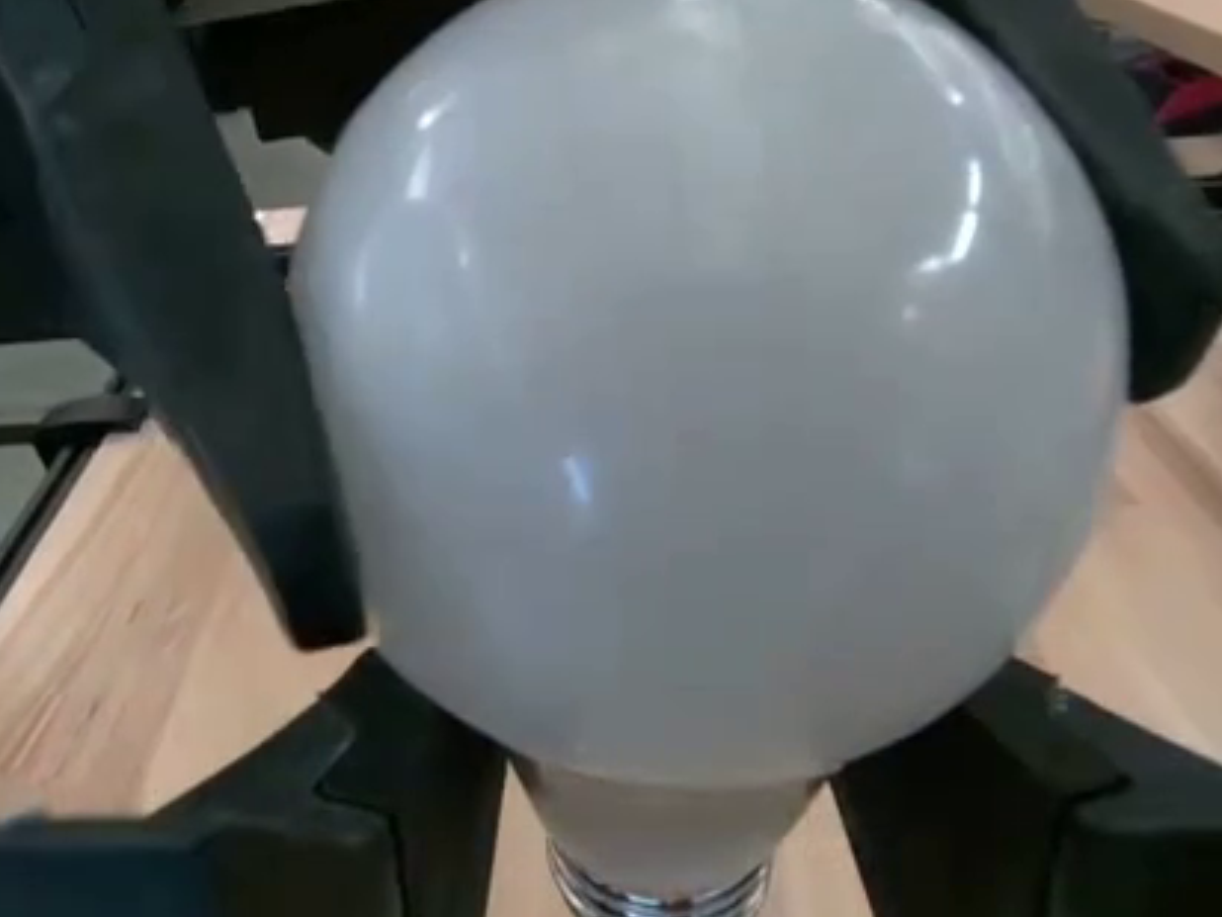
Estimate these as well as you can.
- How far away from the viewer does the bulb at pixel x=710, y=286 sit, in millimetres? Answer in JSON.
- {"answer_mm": 51}
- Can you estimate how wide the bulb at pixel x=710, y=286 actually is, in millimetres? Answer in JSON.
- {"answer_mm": 55}
